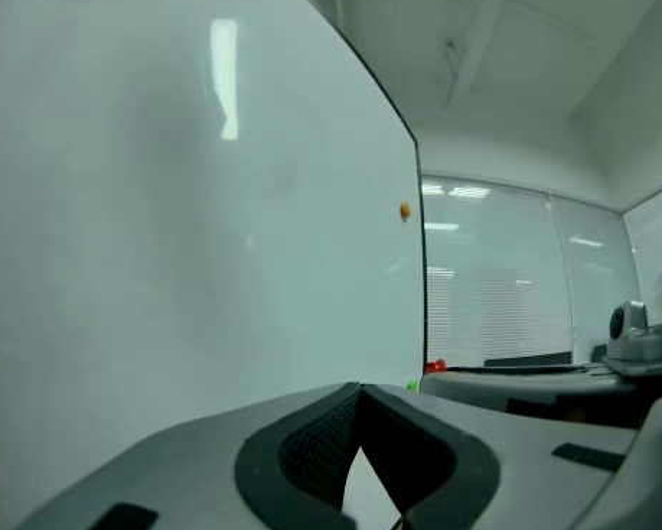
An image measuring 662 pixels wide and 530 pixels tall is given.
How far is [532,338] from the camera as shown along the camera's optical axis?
1.101m

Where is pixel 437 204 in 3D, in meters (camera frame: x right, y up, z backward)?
(0.778, 0.459, -1.469)

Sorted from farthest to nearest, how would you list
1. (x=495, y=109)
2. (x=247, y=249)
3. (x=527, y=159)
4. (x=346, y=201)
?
(x=495, y=109) → (x=527, y=159) → (x=346, y=201) → (x=247, y=249)

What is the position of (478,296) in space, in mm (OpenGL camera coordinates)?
(985, -207, -1258)

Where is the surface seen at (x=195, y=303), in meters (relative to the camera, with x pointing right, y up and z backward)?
(-0.079, -0.022, -0.117)

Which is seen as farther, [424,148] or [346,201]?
[424,148]

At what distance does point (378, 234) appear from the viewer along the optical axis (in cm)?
29.2

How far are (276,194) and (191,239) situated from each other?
0.076 m

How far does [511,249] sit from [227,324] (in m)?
1.810

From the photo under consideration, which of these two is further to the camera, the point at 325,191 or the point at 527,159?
the point at 527,159

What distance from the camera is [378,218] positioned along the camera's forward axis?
297 millimetres

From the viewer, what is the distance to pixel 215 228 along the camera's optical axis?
13.1cm

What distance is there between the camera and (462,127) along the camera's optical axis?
1.558m

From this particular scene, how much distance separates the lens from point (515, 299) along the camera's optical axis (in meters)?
1.198

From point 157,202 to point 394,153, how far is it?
39.3 cm

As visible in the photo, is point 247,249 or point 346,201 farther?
point 346,201

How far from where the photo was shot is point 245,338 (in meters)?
0.136

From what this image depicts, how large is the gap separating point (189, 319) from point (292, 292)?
3.06 inches

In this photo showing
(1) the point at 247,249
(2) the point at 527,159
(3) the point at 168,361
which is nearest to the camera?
(3) the point at 168,361

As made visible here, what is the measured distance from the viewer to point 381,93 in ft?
1.269

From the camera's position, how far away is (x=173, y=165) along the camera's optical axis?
112 mm

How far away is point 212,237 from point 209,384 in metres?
0.089

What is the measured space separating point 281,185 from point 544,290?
6.233 feet
